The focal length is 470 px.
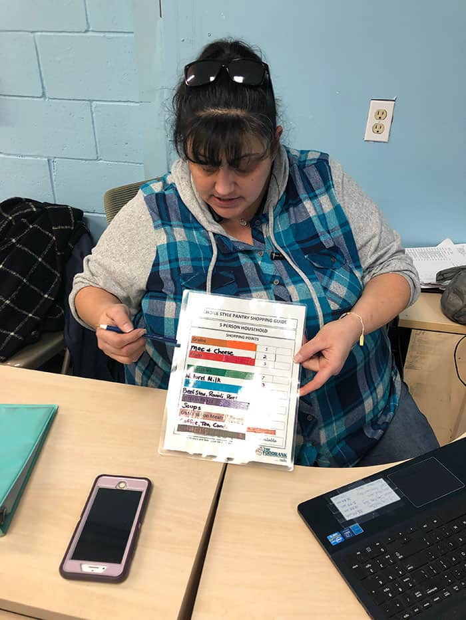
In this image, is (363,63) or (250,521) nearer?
(250,521)

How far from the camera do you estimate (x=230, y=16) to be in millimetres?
1521

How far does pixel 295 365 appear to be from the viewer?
789mm

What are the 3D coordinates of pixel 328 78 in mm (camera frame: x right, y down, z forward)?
(322, -780, 1569)

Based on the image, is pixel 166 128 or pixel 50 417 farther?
pixel 166 128

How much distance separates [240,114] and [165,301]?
395 mm

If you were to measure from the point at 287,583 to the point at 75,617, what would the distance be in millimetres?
271

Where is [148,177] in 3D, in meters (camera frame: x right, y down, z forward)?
(-0.32, -0.50, 1.75)

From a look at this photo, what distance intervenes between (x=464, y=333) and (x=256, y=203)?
77 cm

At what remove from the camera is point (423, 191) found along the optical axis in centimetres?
170

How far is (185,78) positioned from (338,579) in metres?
0.89

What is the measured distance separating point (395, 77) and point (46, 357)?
1457mm

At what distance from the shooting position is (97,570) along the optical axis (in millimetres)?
615

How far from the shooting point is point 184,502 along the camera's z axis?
2.37 ft

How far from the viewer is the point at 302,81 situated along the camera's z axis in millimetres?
1591

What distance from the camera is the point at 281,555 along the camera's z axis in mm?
653

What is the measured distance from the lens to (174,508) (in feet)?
2.34

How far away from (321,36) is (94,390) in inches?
52.0

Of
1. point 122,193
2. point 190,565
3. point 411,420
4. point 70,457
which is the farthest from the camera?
point 122,193

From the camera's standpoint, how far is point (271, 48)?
155 centimetres

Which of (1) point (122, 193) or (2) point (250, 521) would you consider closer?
(2) point (250, 521)

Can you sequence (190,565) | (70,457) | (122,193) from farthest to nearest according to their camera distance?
(122,193) → (70,457) → (190,565)

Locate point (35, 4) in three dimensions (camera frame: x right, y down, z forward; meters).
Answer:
(-0.64, -0.99, 1.50)
